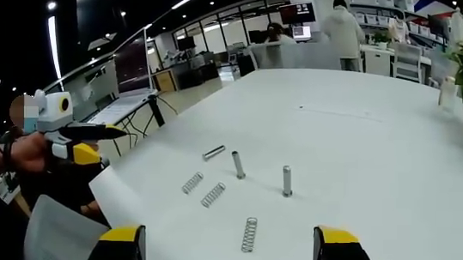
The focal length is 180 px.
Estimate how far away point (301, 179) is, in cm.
30.5
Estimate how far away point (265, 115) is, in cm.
55.2
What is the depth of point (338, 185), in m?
0.27
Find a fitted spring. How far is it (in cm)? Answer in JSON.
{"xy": [212, 196], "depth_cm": 32.8}
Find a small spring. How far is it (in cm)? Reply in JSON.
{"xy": [191, 184], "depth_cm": 36.7}
